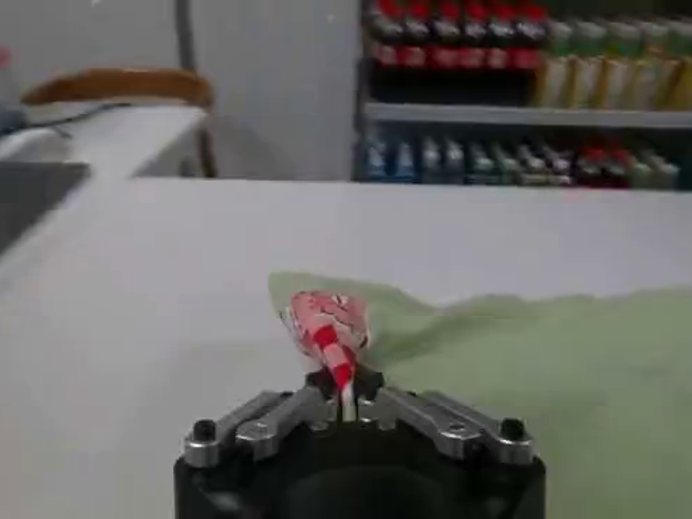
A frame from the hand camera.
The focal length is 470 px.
> how far is it the surface at 73,76 to the shirt near 526,381
Give it in inches.
63.6
> How far does the surface at 584,406 sit from the surface at 670,205 in inches?
15.4
> What's the distance to the surface at 584,406 from the camera position in inches?
11.6
> Do you think the surface at 582,233 or the shirt near 526,381 is closer to the camera?
shirt near 526,381
